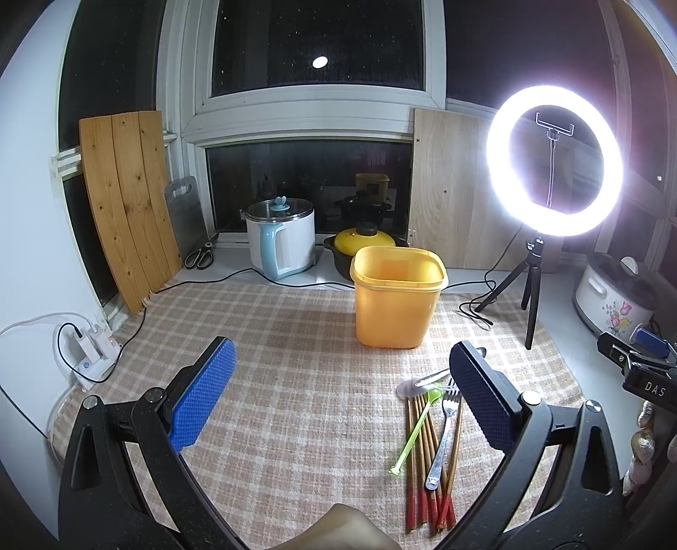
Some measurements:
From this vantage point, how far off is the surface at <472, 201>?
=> 59.5 centimeters
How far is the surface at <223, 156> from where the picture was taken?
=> 68.0 centimeters
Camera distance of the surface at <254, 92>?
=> 53.6 centimeters
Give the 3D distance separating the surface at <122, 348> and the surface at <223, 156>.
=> 59.4 centimeters
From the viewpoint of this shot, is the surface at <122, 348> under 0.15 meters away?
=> No
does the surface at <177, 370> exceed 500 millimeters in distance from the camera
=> No
